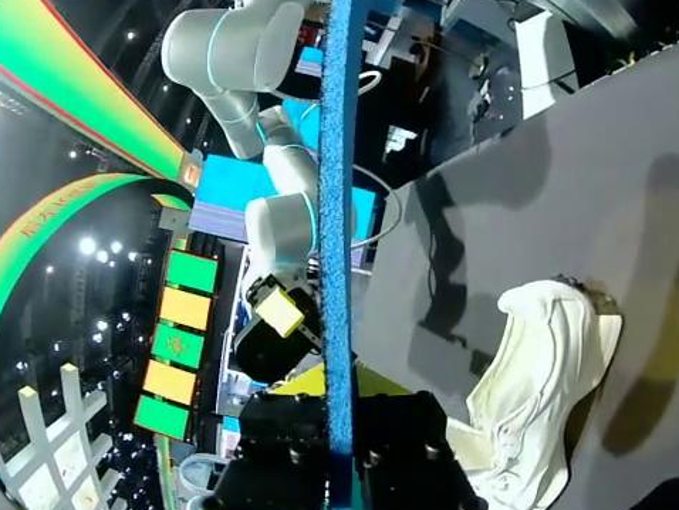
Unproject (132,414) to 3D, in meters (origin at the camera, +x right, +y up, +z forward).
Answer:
(-4.935, -3.702, 5.094)

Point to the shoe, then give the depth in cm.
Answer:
(544, 384), 17.3 cm

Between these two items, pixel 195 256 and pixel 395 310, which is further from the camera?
pixel 195 256

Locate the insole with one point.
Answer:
(337,201)

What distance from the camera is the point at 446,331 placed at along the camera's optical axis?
1.626ft

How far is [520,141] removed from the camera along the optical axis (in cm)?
38.2

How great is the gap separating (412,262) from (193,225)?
198.7 centimetres

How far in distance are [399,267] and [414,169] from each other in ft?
7.487

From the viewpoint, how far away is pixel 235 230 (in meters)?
2.225

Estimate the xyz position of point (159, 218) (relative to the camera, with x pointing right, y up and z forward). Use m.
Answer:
(-4.047, 0.826, 5.867)

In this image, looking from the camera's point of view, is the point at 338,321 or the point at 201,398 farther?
the point at 201,398

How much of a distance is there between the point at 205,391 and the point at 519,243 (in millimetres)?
6986

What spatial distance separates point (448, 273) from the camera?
540mm

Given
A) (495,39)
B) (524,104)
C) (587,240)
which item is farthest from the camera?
(495,39)

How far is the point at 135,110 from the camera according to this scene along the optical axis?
11.081ft

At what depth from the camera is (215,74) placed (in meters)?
0.326

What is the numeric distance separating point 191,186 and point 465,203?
639.5 cm

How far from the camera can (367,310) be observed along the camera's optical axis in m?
1.003

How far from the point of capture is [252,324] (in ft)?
1.003
